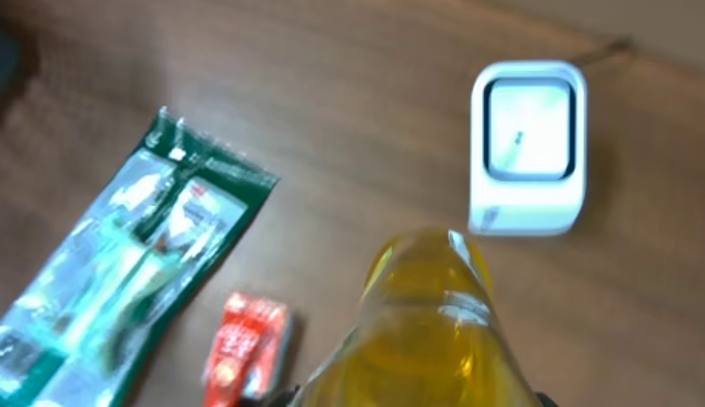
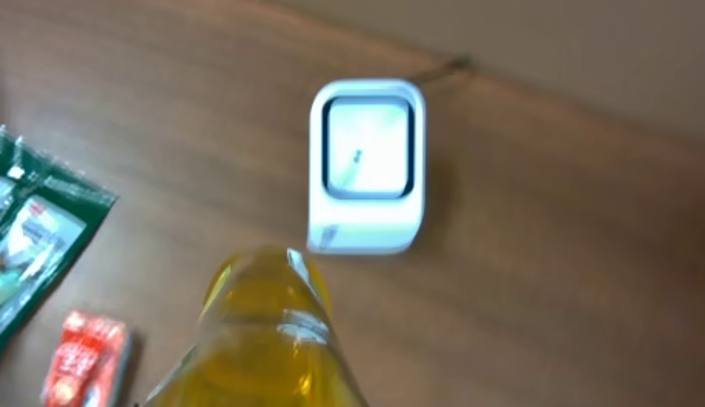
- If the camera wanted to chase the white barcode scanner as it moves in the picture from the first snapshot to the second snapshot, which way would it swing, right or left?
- left
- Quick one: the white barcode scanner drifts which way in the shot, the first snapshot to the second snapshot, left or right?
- left
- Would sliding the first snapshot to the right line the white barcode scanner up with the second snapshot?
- no
